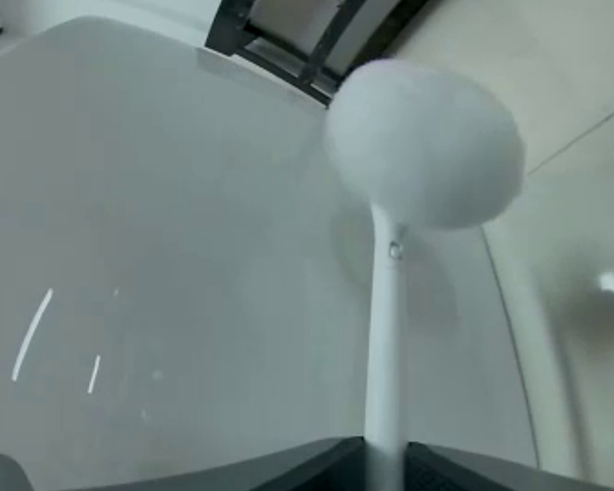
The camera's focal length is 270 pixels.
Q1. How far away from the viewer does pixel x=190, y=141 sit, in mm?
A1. 252 mm.

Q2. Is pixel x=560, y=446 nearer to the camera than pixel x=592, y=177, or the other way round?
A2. Pixel x=560, y=446 sits closer.

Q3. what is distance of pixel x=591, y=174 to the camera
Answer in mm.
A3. Looks like 206 mm.

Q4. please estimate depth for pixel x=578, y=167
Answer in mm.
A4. 224 mm.

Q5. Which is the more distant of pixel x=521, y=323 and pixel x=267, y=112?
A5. Pixel x=267, y=112 is the more distant one.

